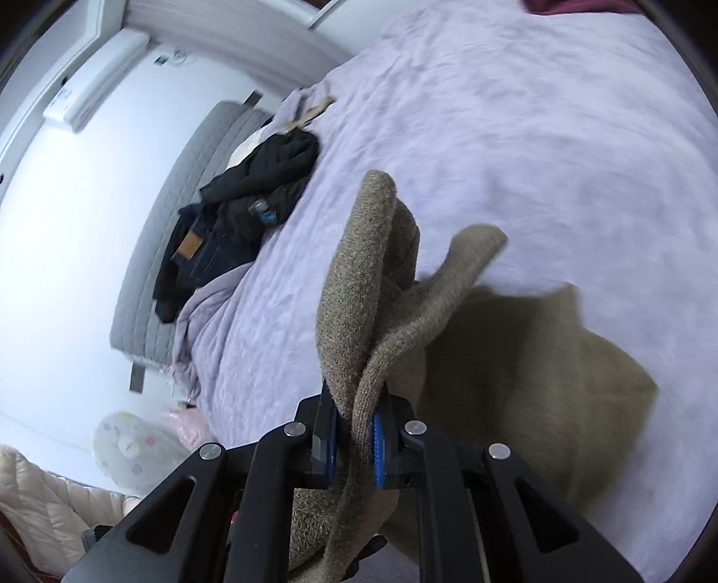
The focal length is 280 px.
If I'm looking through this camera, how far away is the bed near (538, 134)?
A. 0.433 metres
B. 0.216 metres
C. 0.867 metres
B.
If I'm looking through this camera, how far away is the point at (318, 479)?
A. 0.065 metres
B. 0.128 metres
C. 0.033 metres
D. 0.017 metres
A.
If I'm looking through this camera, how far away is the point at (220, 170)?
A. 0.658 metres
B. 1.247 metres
B.
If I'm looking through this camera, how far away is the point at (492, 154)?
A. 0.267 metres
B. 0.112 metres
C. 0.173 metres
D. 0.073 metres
A.
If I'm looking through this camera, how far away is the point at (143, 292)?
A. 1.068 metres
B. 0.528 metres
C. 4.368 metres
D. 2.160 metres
A.
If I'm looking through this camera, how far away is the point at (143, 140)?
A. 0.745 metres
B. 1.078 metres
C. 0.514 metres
B.
